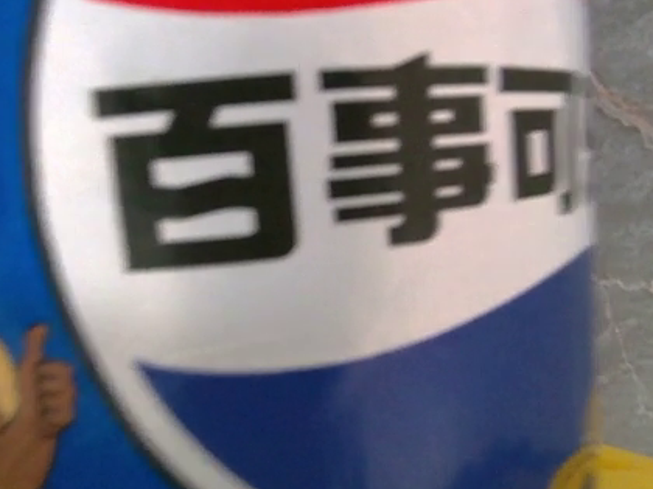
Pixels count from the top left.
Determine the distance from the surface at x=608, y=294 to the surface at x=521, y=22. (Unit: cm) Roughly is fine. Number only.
6

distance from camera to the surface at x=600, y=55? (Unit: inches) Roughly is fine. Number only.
4

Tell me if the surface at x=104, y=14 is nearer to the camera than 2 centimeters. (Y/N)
N.

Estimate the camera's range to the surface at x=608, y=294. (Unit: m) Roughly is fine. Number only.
0.10

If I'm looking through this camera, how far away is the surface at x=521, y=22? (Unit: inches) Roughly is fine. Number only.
2

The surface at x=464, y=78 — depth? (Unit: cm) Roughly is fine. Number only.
4

